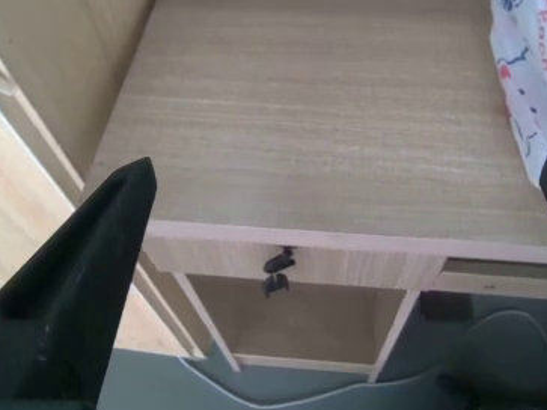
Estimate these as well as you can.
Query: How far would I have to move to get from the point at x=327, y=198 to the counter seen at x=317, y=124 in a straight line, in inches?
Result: About 3.0 inches apart.
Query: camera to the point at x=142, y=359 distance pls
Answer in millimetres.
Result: The camera is 1012 millimetres from the point at x=142, y=359.
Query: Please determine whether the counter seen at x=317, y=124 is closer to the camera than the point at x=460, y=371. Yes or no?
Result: yes
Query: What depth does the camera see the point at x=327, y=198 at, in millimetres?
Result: It's about 393 millimetres away.
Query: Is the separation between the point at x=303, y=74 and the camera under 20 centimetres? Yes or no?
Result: no
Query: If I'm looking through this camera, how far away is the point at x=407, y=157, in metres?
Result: The point at x=407, y=157 sits about 0.411 metres away.
